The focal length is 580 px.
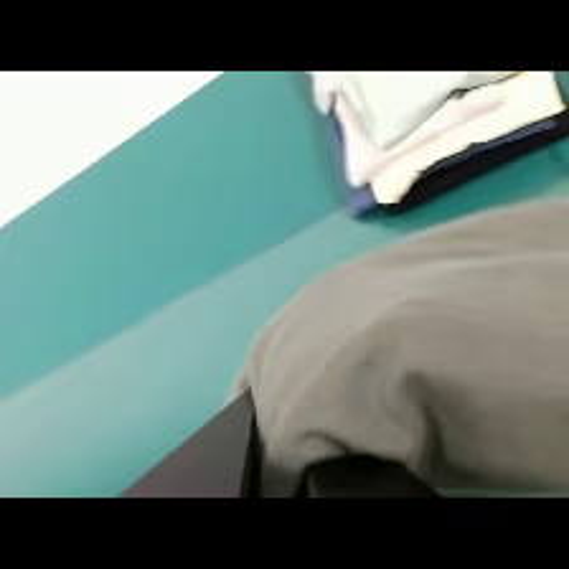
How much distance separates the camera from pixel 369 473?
0.12 metres

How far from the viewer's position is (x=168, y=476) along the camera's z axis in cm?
11.6

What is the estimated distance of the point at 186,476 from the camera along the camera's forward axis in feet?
0.37

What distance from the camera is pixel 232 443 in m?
0.13

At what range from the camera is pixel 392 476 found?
114mm

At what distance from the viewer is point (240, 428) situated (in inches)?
5.48

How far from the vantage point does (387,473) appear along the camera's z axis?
0.378 feet
